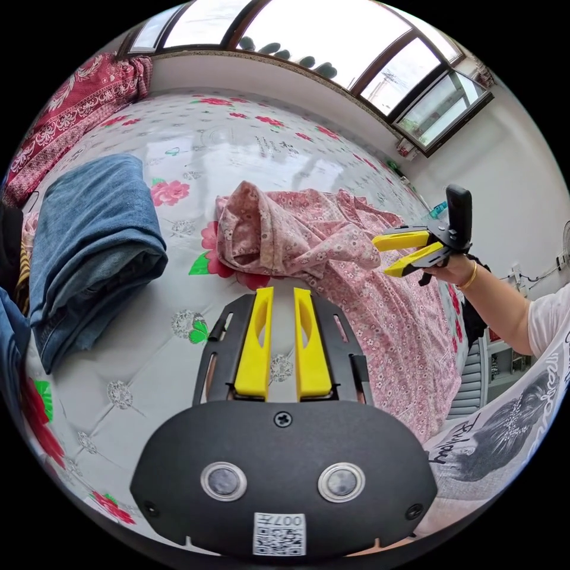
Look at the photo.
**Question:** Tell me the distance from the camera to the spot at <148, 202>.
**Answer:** 11.5cm

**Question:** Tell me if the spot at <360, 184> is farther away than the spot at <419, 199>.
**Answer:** no

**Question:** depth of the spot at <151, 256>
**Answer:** 13.2cm

